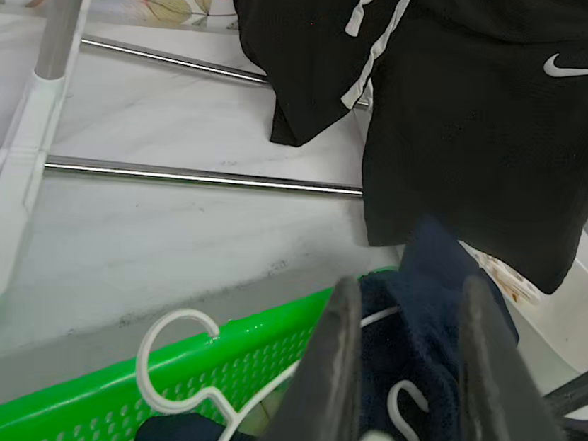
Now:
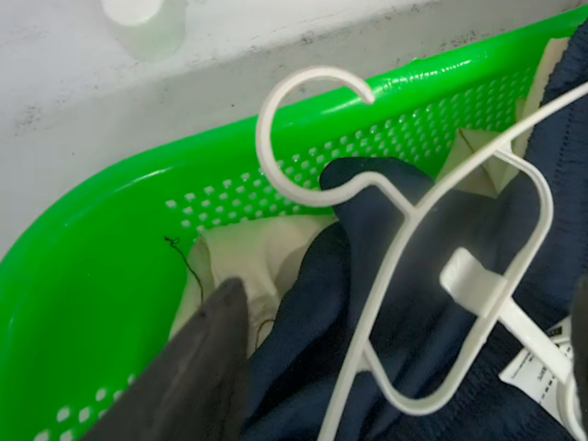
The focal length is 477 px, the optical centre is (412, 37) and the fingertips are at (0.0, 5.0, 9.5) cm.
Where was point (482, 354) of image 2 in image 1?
out of view
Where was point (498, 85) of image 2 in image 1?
[294, 341]
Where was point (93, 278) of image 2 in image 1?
out of view
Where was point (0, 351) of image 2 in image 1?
out of view
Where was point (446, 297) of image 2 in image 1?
out of view
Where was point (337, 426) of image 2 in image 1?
out of view
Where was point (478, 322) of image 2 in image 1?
out of view
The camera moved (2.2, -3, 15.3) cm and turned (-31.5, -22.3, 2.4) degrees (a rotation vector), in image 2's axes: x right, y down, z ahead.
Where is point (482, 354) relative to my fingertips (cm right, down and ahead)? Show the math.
Same point in image 1: out of view, so can't triangulate
Depth by eye: about 16.7 cm
Right of the camera: about 2.5 cm
Down from the camera: about 10.4 cm
From the fingertips = (right, down, depth) - fingertips = (2.5, 10.4, 16.7) - (0.0, 5.0, 9.5) = (2.5, 5.4, 7.2) cm
Is that point where the fingertips would close? no
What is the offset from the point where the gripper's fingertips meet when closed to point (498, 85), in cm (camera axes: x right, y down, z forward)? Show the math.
Same point in image 1: (294, 341)
Lens distortion: small, but non-square pixels can throw off triangulation
Depth by eye: about 24.8 cm
Right of the camera: about 4.5 cm
Down from the camera: about 2.3 cm
From the fingertips = (right, down, depth) - fingertips = (4.5, 2.3, 24.8) - (0.0, 5.0, 9.5) = (4.5, -2.7, 15.3) cm
Is that point where the fingertips would close? no
